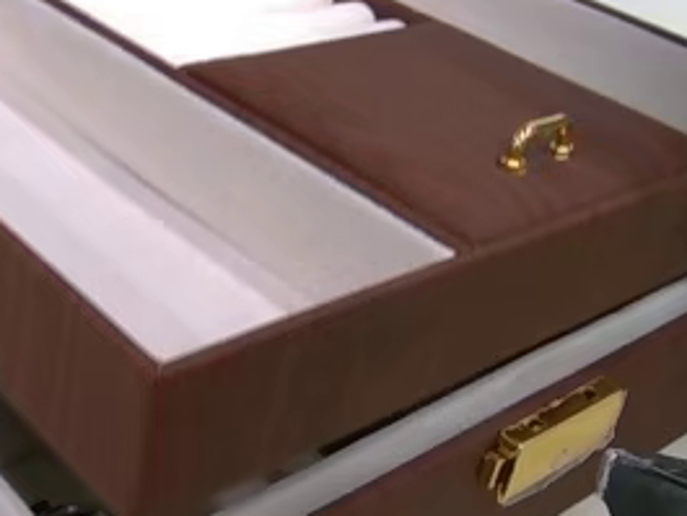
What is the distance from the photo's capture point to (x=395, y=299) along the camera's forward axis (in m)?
0.155

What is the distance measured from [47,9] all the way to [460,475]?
5.40 inches

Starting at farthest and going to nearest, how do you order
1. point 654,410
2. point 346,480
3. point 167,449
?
point 654,410 → point 346,480 → point 167,449

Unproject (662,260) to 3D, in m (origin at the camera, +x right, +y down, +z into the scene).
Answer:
(0.064, 0.001, 0.223)

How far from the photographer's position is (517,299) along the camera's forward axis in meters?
0.185

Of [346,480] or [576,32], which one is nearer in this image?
[346,480]

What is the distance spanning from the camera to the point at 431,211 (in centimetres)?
19.6

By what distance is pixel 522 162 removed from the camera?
8.55 inches

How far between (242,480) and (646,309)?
112mm

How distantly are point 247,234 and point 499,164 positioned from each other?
53 millimetres

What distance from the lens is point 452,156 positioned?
21.9cm

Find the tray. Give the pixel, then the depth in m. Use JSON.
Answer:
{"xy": [242, 193], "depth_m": 0.202}

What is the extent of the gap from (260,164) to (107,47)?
4.9 cm

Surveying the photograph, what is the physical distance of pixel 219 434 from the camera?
0.140 m

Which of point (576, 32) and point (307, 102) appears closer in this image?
point (307, 102)

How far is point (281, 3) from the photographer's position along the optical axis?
29.2 cm

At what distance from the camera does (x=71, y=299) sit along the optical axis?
0.135m

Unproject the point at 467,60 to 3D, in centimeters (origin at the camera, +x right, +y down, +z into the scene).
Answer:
(3.0, -4.8, 27.3)
